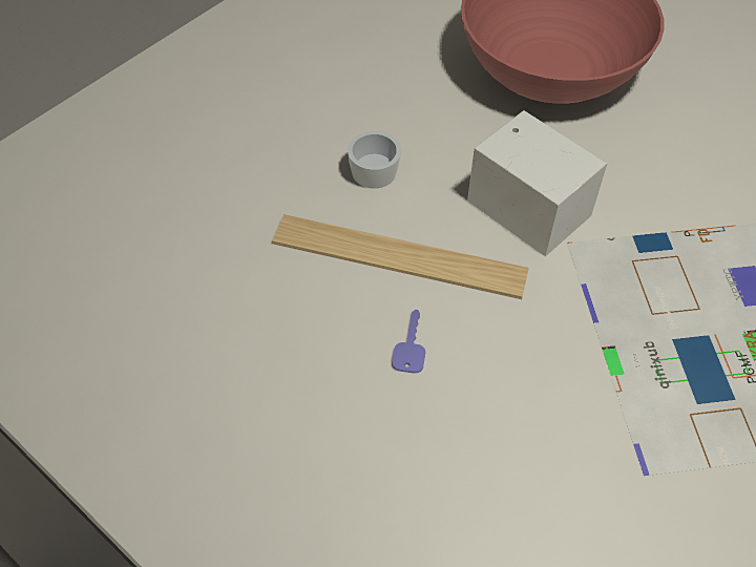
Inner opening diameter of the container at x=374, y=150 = 3.8 centimetres
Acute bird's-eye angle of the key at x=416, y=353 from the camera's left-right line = 81°
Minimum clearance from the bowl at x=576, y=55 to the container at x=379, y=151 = 11.0 centimetres
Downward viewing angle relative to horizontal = 54°
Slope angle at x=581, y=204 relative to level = 90°
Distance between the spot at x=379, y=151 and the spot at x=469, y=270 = 14.7 centimetres
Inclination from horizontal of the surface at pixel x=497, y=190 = 90°
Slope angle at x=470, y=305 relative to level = 0°
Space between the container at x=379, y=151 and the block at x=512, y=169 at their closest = 6.4 centimetres
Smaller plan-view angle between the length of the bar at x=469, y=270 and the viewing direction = 75°
